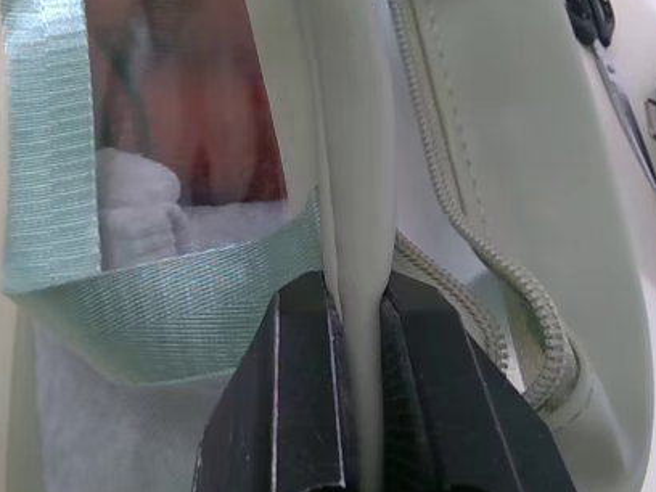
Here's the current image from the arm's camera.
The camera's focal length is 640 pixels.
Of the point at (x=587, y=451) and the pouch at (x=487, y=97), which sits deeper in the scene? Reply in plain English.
For the point at (x=587, y=451) versus the pouch at (x=487, y=97), the deeper object is the pouch at (x=487, y=97).
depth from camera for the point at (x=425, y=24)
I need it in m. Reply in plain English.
The point at (x=425, y=24) has a depth from the camera of 0.124 m.
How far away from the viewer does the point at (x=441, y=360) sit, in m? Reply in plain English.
The point at (x=441, y=360) appears at a camera distance of 0.070 m.
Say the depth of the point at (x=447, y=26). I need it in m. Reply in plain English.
The z-distance from the camera to the point at (x=447, y=26) is 0.125 m.
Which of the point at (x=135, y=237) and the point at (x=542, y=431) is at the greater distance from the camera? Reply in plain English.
Of the point at (x=135, y=237) and the point at (x=542, y=431), the more distant from the viewpoint is the point at (x=135, y=237).
